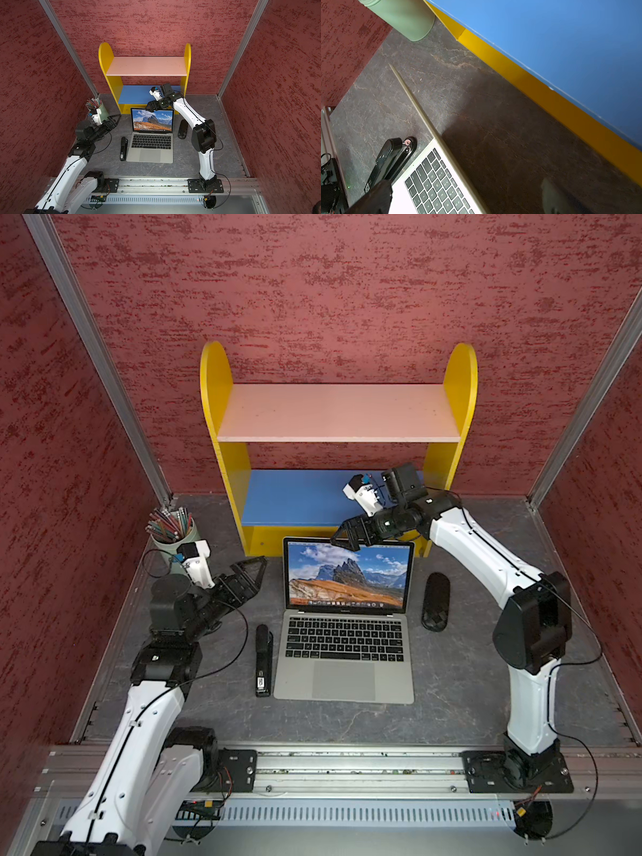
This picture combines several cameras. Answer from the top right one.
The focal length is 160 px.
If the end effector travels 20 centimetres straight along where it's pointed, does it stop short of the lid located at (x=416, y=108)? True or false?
True.

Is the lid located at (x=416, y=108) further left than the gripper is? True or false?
True.

